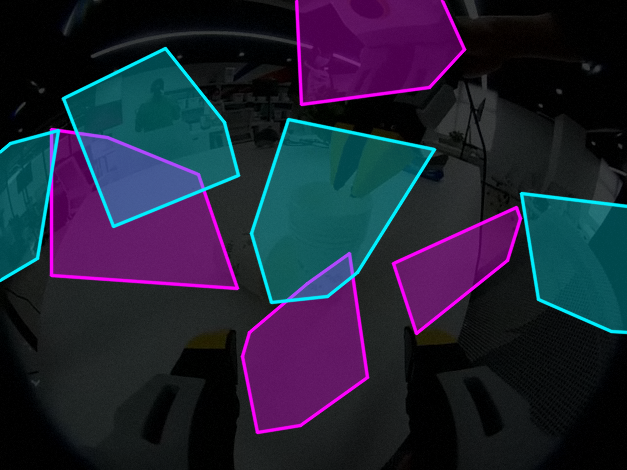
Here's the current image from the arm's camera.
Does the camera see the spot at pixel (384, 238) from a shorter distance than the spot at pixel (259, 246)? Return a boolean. false
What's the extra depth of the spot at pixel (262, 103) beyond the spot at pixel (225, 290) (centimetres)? 389.9 cm
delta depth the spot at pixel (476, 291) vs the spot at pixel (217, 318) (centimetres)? 6.2 cm
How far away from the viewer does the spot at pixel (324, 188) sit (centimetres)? 20.6 cm
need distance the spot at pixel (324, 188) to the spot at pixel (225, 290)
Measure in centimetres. 16.4 cm
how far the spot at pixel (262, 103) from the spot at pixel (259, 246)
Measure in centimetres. 520.4 cm
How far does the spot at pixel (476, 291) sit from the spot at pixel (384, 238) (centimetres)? 18.7 cm
